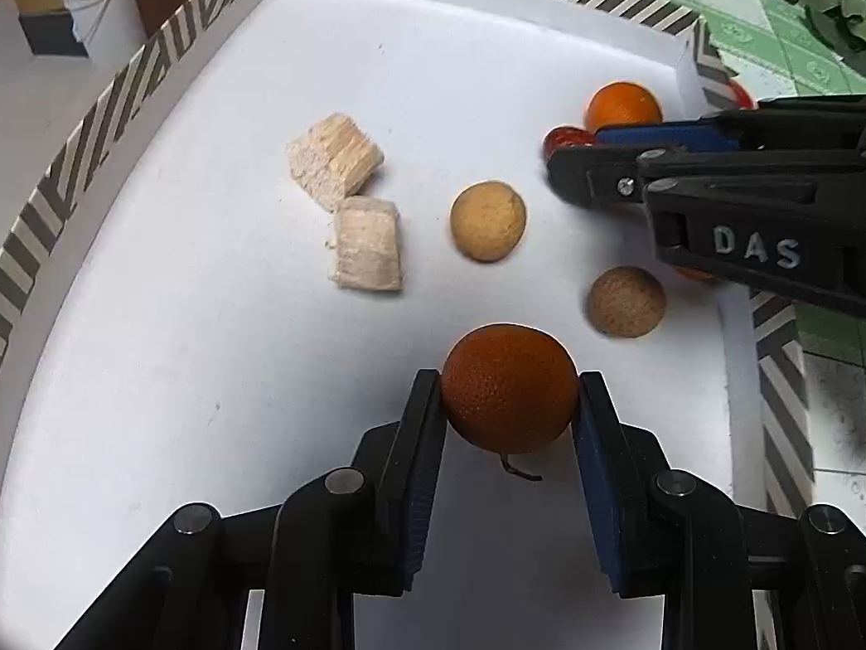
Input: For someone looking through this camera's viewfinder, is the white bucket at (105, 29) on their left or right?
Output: Left
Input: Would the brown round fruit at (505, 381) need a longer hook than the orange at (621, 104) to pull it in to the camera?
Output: No
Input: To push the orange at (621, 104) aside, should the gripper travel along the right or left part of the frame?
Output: Right
